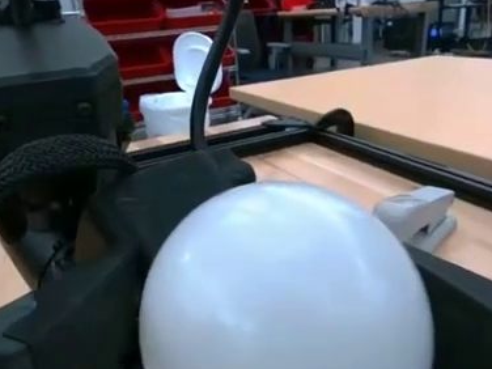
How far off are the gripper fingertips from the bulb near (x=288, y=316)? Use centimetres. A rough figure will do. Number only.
4
